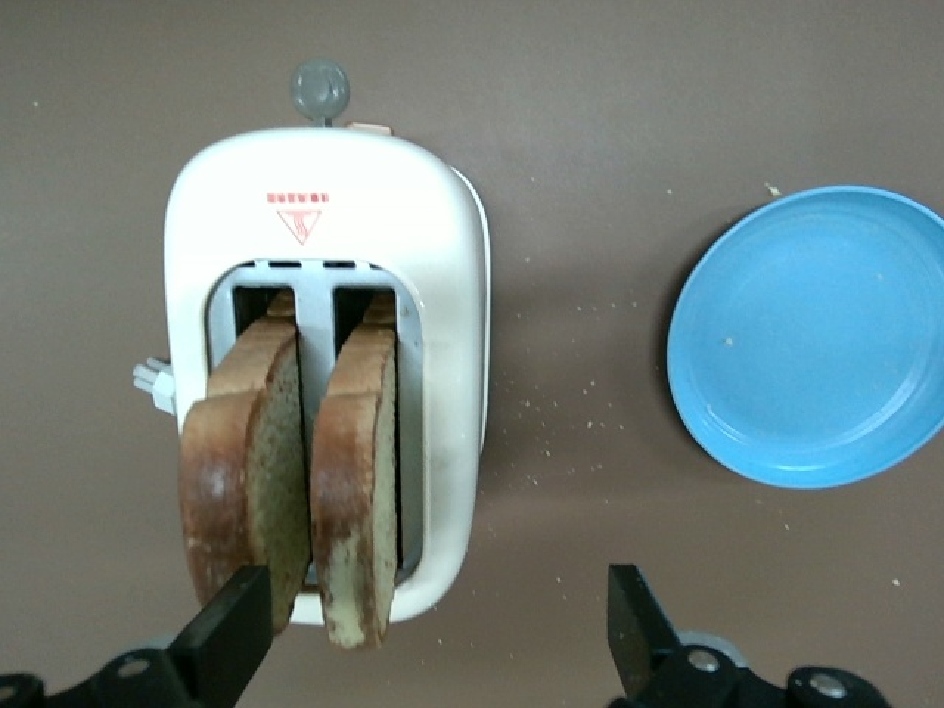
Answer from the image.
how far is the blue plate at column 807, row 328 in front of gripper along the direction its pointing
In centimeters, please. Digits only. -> 22.2
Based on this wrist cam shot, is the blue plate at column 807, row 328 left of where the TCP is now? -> nope
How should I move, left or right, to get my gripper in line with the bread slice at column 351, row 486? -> left
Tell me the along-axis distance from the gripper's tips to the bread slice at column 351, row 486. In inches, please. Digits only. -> 0.3
